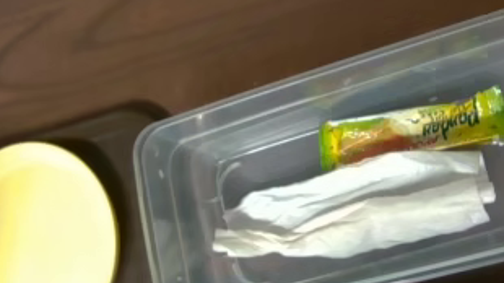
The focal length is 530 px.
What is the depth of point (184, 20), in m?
0.467
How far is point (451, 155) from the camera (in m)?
0.354
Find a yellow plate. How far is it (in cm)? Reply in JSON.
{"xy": [28, 230], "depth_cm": 47.2}
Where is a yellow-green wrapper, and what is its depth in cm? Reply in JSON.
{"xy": [469, 121], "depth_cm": 36.4}
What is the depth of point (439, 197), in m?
0.351
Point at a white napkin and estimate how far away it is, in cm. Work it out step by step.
Location: (404, 197)
Edge pixels: (215, 240), (486, 178)
Apparent size = √((486 - 215)² + (240 - 178)²) = 278 px
True size ≈ 19.4 cm
Distance from the camera = focal length × true size / apparent size = 530 × 19.4 / 278 = 37.0 cm
